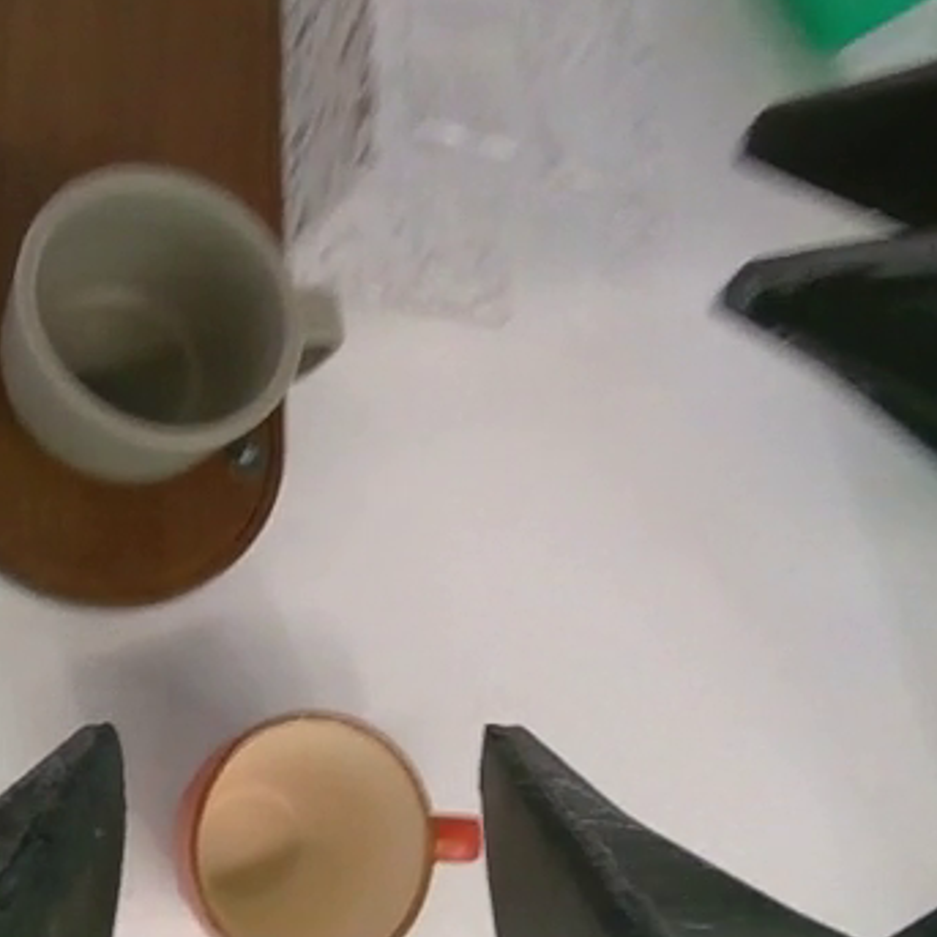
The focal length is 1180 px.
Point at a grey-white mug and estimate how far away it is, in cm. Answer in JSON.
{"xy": [168, 331], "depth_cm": 31.1}
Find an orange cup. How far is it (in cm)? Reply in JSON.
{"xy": [320, 840], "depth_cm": 33.2}
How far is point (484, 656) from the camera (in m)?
0.379
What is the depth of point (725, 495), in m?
0.432
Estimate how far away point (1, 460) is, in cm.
30.0
